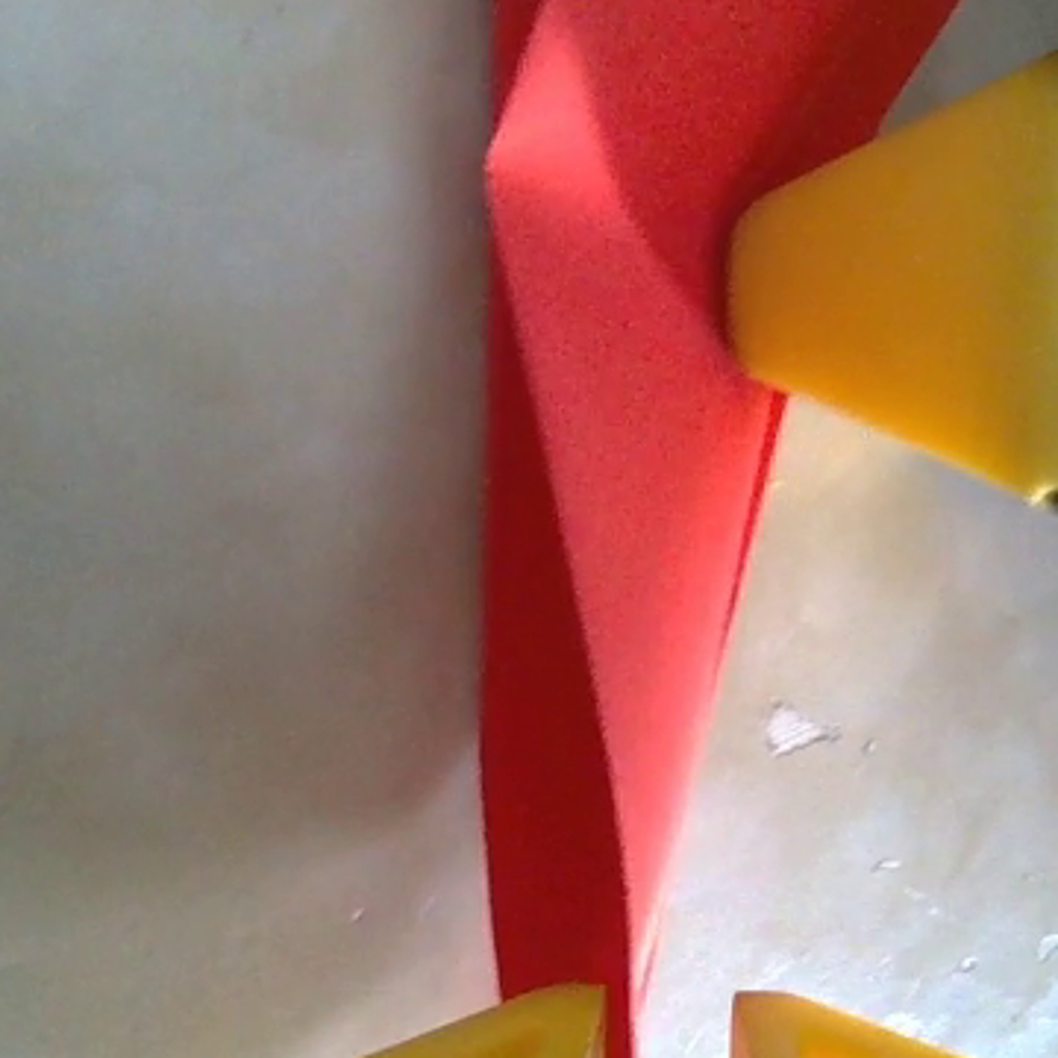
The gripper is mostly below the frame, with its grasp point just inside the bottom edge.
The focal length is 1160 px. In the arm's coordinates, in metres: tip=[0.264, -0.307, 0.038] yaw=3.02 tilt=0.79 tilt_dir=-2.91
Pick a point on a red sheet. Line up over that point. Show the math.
Red sheet: pixel (692, 57)
Where the gripper would land: (553, 975)
Gap right in the picture: about 0.015 m
Gap up in the picture: about 0.080 m
Picture right, in the arm's axes = (cos(yaw), sin(yaw)) = (cos(3.02), sin(3.02)) = (-0.993, 0.121)
Picture up, in the arm's axes = (-sin(yaw), cos(yaw)) = (-0.121, -0.993)
Move = gap right * picture right + gap up * picture up = 0.015 * (-0.993, 0.121) + 0.080 * (-0.121, -0.993) = (-0.025, -0.078) m
Goal = tip + move = (0.264, -0.307) + (-0.025, -0.078) = (0.239, -0.385) m
Length of the move = sqrt((-0.025)^2 + (-0.078)^2) = 0.082 m
Lined up before the move (within 0.02 m)? 0.082 >= 0.02, so no
